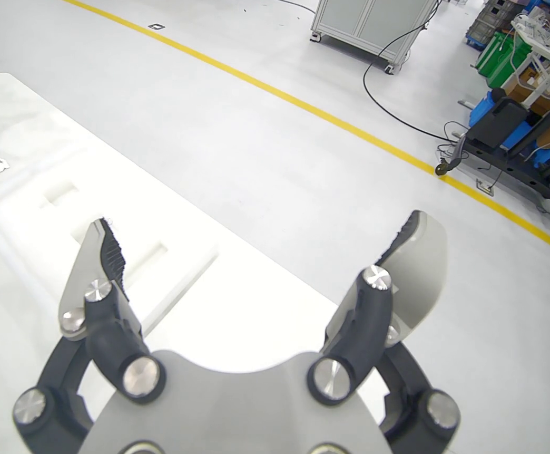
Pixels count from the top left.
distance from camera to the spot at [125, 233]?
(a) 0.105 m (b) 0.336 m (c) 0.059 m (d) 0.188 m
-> (b) 0.336 m
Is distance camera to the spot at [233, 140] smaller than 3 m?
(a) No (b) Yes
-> (b) Yes
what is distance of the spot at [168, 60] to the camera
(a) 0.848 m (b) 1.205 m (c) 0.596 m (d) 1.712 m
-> (d) 1.712 m
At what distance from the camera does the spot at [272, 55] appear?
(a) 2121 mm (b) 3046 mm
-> (a) 2121 mm
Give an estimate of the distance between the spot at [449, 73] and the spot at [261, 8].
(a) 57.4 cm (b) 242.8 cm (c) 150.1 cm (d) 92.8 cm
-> (b) 242.8 cm
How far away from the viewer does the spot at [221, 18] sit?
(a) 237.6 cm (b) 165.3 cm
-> (a) 237.6 cm
